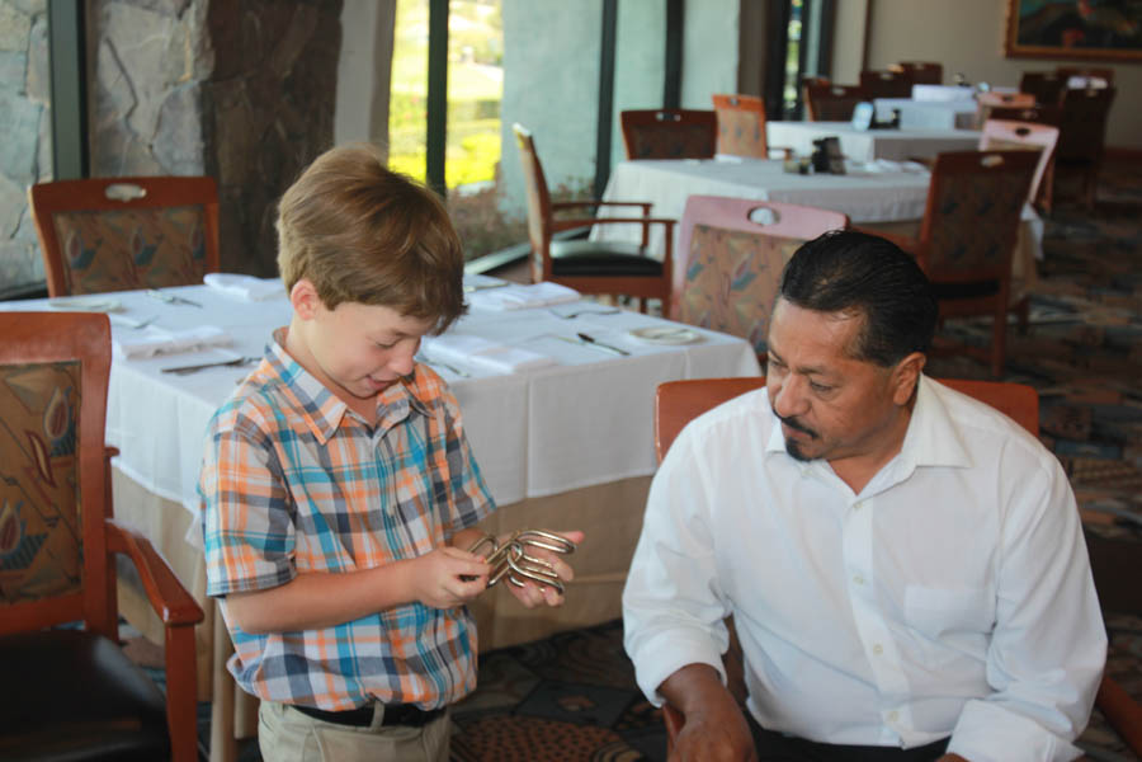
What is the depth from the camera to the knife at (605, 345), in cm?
272.1
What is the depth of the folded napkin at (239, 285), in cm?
307.0
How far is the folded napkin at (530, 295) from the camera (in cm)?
309.2
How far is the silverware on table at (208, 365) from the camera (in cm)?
239.1
